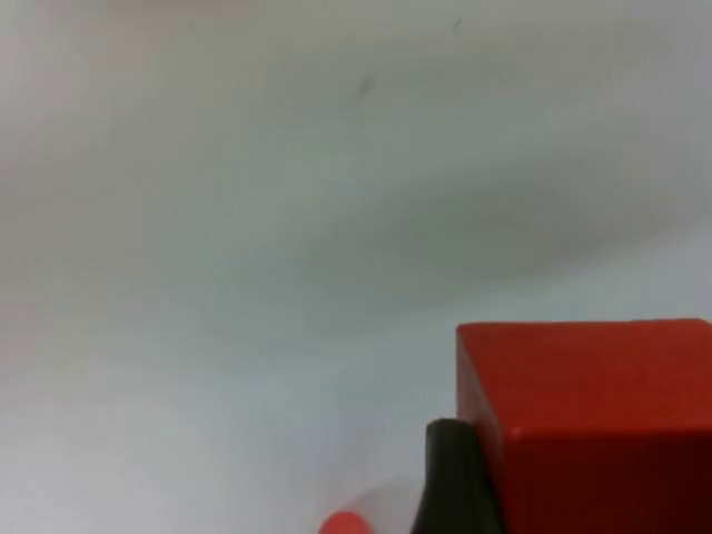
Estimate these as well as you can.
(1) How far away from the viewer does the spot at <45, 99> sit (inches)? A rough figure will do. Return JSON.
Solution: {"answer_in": 12}
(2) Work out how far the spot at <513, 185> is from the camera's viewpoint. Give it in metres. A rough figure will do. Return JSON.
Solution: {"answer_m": 0.34}
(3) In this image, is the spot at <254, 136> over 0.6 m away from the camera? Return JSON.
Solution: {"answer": false}
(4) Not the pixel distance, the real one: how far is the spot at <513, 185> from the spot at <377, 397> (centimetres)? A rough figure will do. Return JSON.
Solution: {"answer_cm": 13}
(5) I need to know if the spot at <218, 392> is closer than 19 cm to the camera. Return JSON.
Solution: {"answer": false}
